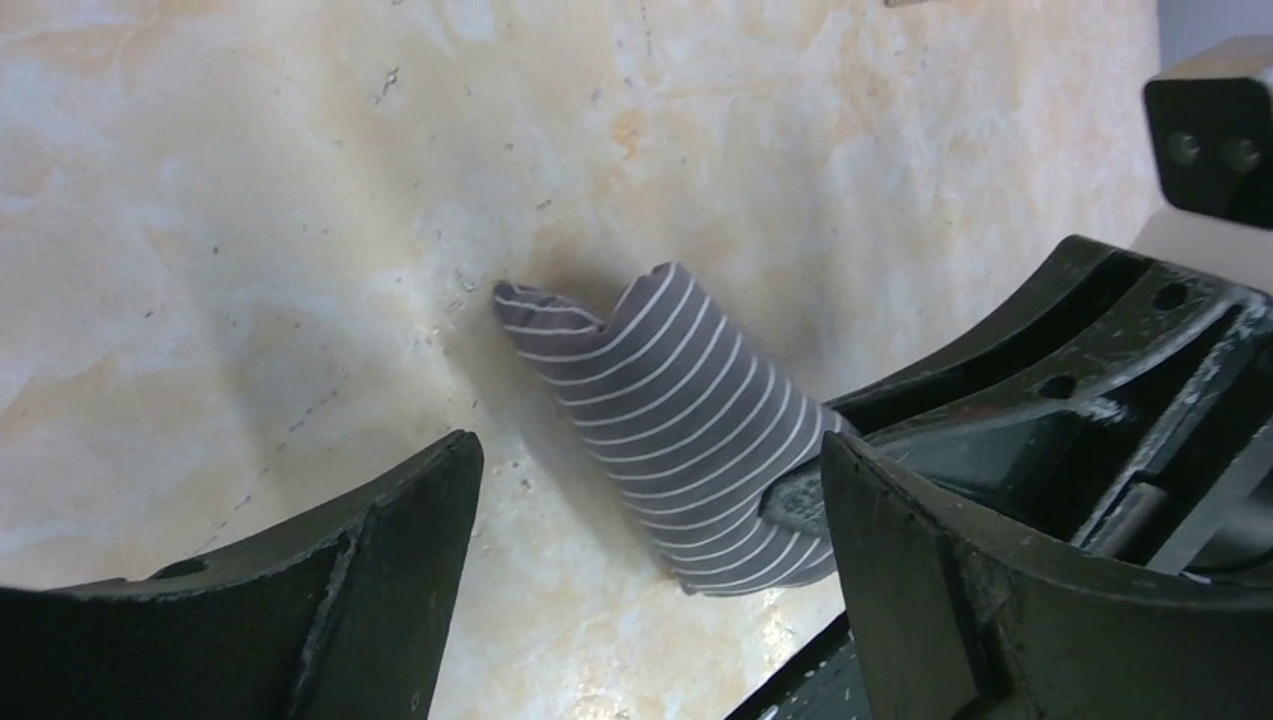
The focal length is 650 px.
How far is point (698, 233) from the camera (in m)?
0.221
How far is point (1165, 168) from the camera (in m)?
0.187
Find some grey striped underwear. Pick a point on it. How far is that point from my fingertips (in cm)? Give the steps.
Where the fingertips would meet: pixel (647, 444), depth: about 14.9 cm
Grey striped underwear: pixel (677, 396), depth: about 16.0 cm
Ahead = object depth - fingertip depth = 16.0 - 14.9 = 1.1 cm
Right of the fingertips: about 0.8 cm
Down from the fingertips: about -1.0 cm
Distance = sqrt(ahead^2 + right^2 + down^2) = sqrt(1.1^2 + 0.8^2 + (-1.0)^2) = 1.7 cm
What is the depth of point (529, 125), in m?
0.182
